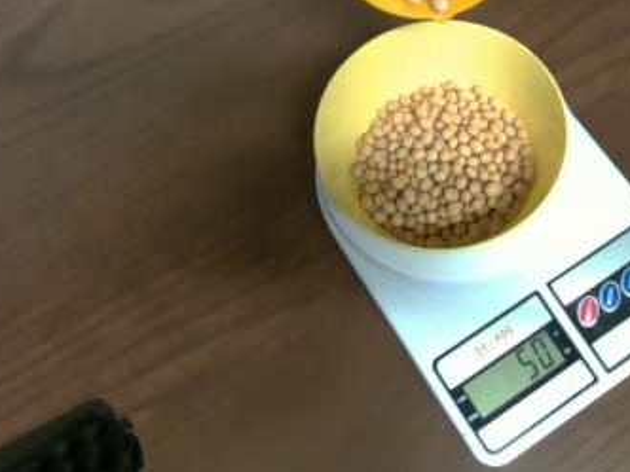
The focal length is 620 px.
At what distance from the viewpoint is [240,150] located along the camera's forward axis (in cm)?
39.6

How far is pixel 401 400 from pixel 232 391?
9.2 cm

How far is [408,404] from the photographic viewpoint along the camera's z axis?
329 mm

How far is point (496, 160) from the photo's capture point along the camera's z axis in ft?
1.01

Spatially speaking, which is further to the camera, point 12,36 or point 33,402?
point 12,36

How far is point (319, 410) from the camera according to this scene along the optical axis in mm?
338

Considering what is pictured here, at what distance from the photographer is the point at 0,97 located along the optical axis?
17.43 inches

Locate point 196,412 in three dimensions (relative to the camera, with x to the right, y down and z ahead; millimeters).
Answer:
(-62, 95, 352)

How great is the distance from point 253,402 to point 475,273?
0.460 feet

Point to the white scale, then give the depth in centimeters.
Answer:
[391,281], 32.6 centimeters

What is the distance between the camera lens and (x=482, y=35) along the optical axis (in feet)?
0.96

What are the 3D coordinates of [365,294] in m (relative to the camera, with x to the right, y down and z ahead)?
(0.029, 0.033, 0.352)

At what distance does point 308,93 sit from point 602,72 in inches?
7.41

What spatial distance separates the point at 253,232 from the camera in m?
0.38

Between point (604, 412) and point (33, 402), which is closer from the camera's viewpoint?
point (604, 412)

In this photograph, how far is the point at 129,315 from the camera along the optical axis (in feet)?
1.24

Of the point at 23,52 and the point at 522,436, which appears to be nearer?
the point at 522,436

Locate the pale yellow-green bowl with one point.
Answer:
[437, 245]

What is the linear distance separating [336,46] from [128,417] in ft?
0.83
